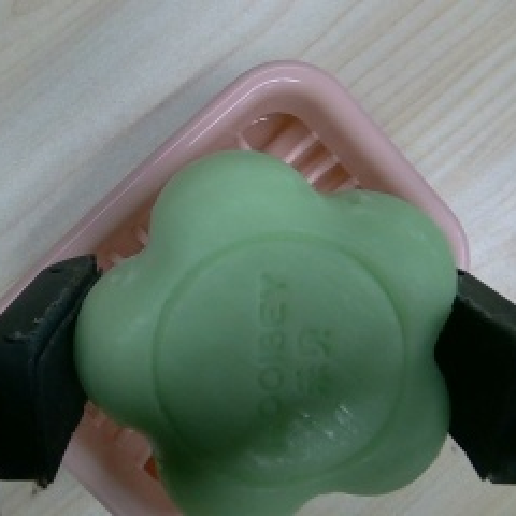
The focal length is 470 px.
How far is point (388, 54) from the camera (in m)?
0.152
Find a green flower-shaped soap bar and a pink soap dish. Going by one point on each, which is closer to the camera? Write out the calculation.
Green flower-shaped soap bar: at (256, 330), depth ≈ 7.1 cm
Pink soap dish: at (287, 112), depth ≈ 13.0 cm
Depths: 7.1 < 13.0
Answer: green flower-shaped soap bar
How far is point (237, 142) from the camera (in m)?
0.133
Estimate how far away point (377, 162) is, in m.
0.126
